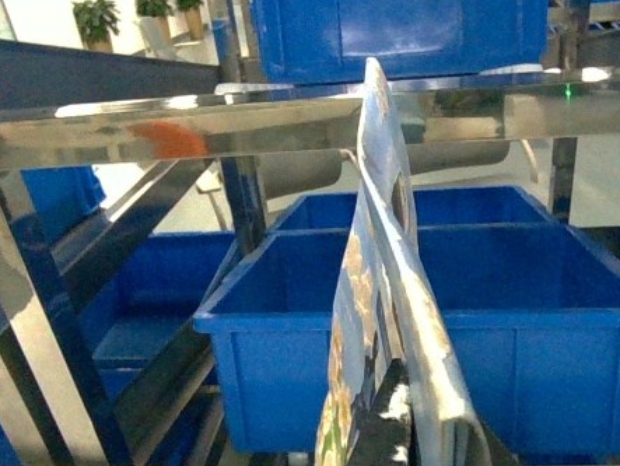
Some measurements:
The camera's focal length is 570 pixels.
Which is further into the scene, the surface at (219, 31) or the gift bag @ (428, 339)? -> The surface at (219, 31) is the more distant one.
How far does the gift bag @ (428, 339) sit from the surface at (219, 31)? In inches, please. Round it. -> About 42 in apart.
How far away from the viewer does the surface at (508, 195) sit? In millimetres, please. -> Maybe 1093 mm.
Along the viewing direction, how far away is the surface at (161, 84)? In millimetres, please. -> It's about 845 mm away.
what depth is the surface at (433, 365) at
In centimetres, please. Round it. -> Looks like 8 cm.
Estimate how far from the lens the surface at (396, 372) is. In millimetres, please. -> I'd say 86 mm.
